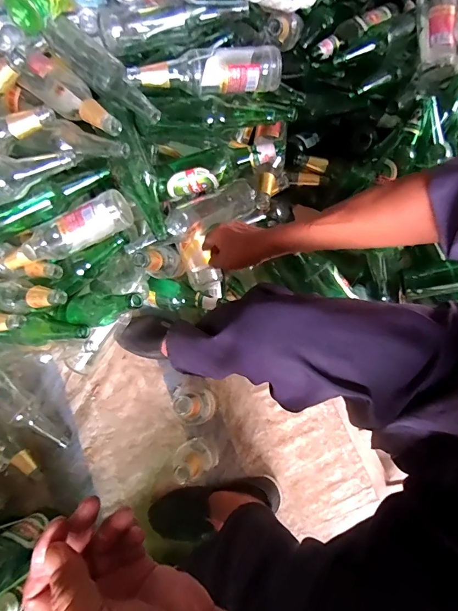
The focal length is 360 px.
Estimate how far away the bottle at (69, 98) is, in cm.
62.2
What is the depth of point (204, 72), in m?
0.59
